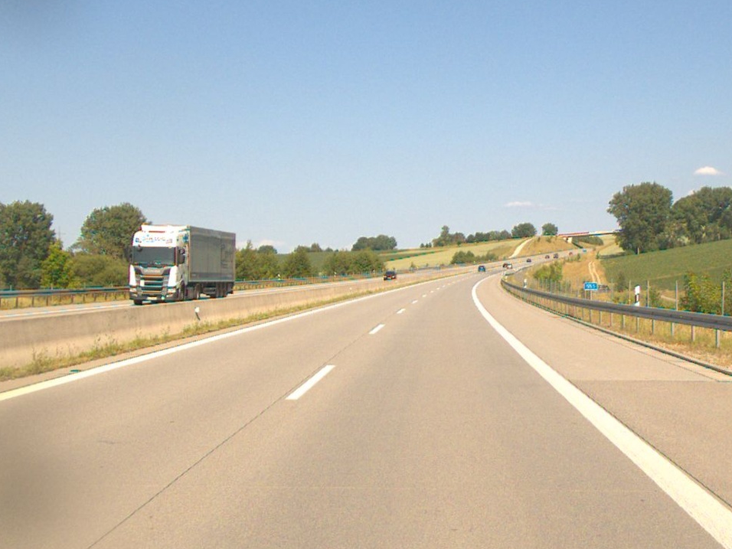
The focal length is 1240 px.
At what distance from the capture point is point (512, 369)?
69.6 ft

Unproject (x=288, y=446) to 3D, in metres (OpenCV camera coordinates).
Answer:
(-0.71, 1.51, 11.47)

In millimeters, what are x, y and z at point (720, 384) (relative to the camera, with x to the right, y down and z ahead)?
(5336, 1586, 18301)

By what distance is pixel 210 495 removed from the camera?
8.90 metres

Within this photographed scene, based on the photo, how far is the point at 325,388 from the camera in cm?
1735

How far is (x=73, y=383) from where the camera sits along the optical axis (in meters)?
18.2

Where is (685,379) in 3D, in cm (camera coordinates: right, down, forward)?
(505, 159, 1925)

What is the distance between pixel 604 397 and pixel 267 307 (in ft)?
105

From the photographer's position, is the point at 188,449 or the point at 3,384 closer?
the point at 188,449

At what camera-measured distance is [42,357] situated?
19.6m

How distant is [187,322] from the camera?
32.7 metres

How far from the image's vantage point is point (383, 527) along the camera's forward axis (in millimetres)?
7713

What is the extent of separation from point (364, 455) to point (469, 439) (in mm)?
1444

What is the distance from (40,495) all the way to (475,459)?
362 centimetres

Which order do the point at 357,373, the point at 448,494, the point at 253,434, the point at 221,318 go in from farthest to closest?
the point at 221,318
the point at 357,373
the point at 253,434
the point at 448,494

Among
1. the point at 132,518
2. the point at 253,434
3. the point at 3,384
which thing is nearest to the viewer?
the point at 132,518

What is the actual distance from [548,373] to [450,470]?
10.5 metres

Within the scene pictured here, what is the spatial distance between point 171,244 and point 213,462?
55.3 meters

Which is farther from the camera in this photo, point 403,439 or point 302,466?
point 403,439

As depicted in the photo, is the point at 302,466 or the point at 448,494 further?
the point at 302,466

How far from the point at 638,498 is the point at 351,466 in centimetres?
252

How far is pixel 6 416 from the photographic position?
1388 centimetres

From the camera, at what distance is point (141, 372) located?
2014 cm
